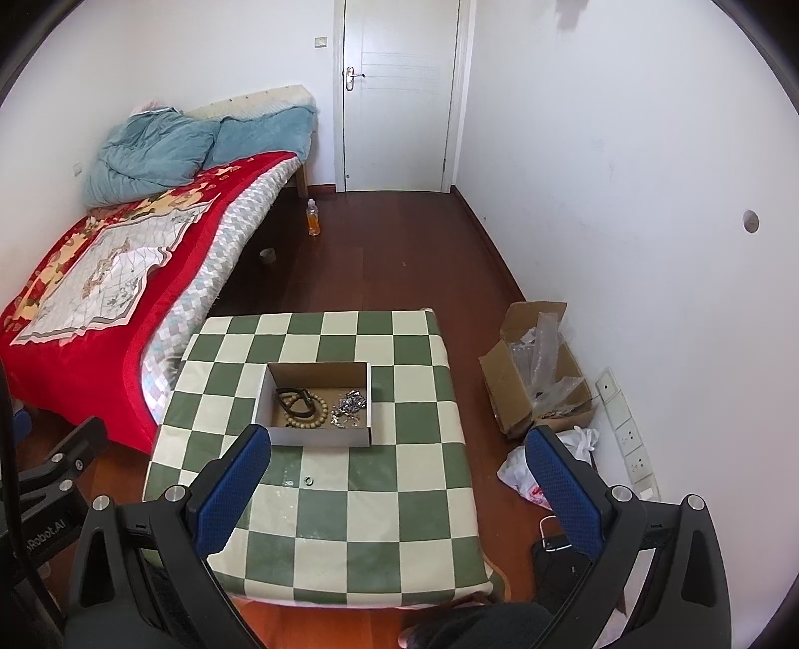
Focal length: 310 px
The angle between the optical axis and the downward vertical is 45°.
